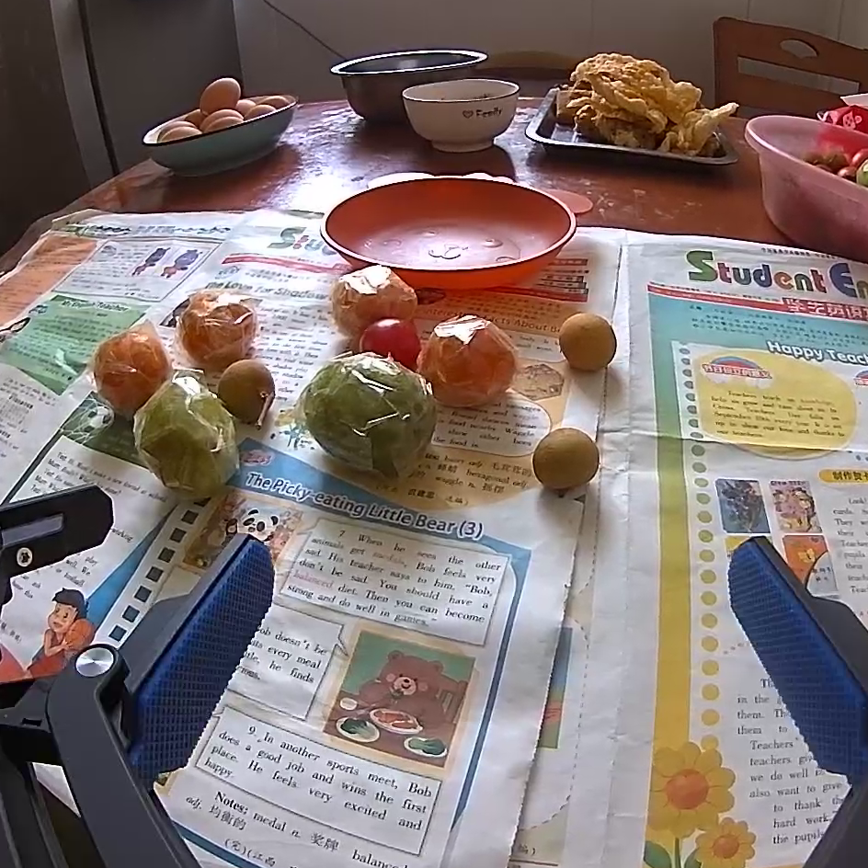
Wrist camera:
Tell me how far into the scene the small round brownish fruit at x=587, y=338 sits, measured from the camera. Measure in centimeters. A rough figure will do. Roughly 25 cm from the viewpoint.
